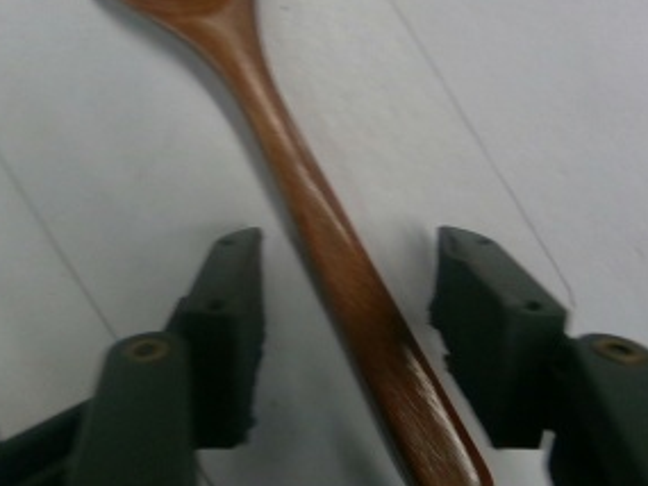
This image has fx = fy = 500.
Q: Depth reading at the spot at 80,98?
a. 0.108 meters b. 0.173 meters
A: a. 0.108 meters
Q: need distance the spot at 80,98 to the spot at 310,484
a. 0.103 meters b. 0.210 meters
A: a. 0.103 meters
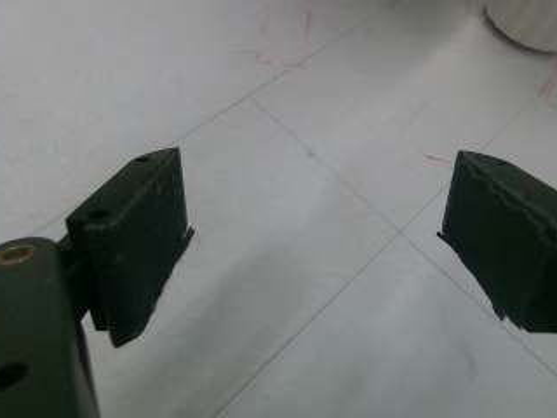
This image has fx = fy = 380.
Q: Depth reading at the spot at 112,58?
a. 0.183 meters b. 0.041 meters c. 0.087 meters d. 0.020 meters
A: a. 0.183 meters
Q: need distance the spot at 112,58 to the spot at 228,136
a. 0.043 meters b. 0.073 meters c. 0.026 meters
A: b. 0.073 meters
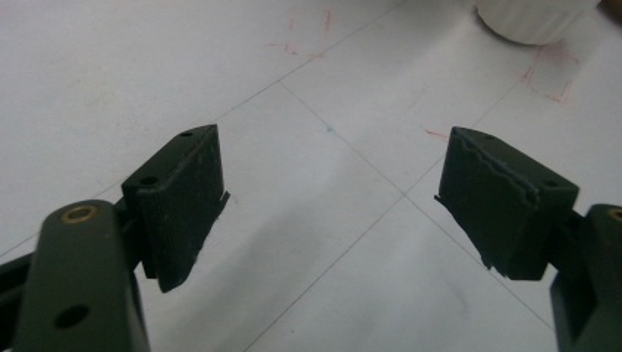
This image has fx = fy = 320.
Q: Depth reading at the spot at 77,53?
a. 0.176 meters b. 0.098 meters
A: a. 0.176 meters
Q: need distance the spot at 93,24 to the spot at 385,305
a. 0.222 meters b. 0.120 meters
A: a. 0.222 meters
